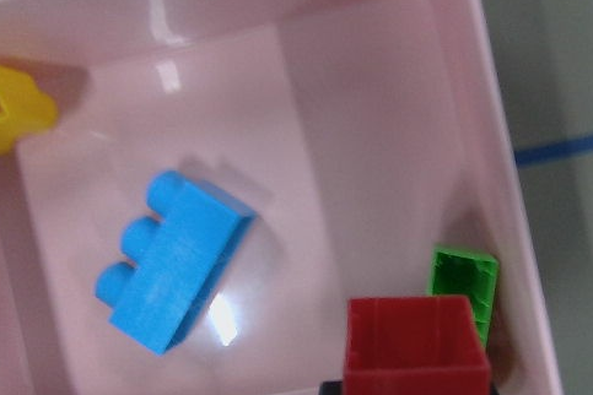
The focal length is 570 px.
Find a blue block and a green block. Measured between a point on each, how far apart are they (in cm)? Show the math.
Blue block: at (181, 253), depth ≈ 32.0 cm
Green block: at (462, 271), depth ≈ 31.6 cm
Offset across the image ≈ 15.7 cm
Depth offset = 32.0 - 31.6 = 0.4 cm
Total distance = √(offset across the image² + depth offset²) = √(15.7² + 0.4²) = 15.7 cm
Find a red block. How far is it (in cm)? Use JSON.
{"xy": [434, 375], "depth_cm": 12.1}
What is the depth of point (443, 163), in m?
0.337
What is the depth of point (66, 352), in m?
0.364
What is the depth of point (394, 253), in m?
0.342
